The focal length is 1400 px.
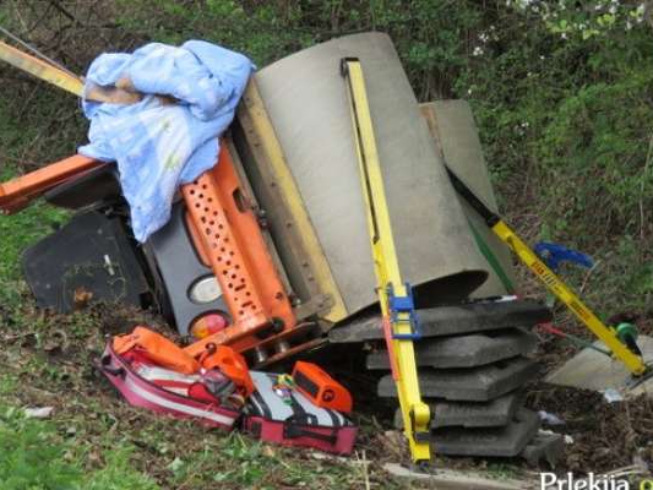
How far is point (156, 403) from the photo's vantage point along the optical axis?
236 inches

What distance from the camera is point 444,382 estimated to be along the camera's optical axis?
20.5 feet

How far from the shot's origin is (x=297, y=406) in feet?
20.3

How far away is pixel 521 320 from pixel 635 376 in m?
1.19

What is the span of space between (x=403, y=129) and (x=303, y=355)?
4.13ft

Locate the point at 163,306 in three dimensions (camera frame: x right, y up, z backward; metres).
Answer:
(-0.85, -0.32, -7.30)

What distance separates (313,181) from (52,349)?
5.02 feet

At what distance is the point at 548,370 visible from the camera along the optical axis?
8314 mm

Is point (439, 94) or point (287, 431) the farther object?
point (439, 94)

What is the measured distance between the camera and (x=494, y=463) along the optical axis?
6.29 metres

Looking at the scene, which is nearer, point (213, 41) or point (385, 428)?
point (385, 428)

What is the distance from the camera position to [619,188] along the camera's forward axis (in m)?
9.18

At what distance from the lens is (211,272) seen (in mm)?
6989

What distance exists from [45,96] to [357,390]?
5508 millimetres

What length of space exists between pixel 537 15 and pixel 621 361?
3.40 m

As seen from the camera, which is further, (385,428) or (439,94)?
(439,94)

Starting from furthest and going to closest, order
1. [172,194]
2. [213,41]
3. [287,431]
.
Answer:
[213,41] > [172,194] > [287,431]

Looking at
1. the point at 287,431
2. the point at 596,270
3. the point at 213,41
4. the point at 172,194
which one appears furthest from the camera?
the point at 213,41

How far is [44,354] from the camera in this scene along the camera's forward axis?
21.8 feet

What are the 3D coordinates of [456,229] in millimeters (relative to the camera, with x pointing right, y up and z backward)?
(636, 75, -6852)

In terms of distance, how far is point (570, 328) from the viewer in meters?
8.86

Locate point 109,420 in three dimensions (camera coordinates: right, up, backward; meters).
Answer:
(-0.89, -0.72, -5.71)

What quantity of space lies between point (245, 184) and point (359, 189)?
2.20ft
